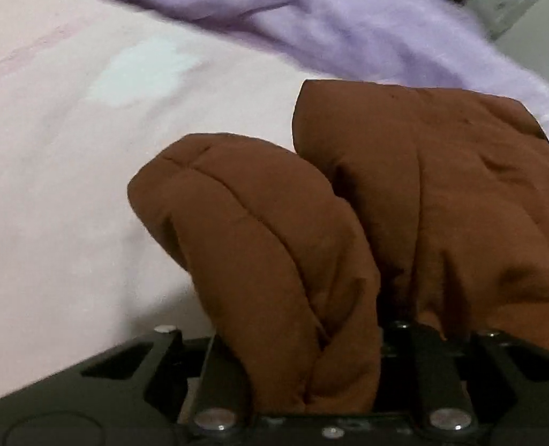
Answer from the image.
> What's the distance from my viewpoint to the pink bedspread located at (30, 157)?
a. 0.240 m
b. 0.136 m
a.
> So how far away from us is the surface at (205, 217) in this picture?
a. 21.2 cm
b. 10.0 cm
b.
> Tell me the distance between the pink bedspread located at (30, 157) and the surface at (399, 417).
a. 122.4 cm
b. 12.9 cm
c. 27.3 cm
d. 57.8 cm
c.
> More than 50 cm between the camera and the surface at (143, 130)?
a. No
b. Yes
a.
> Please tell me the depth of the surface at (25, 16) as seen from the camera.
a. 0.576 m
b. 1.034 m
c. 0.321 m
c.
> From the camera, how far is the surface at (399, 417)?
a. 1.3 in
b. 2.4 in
b.
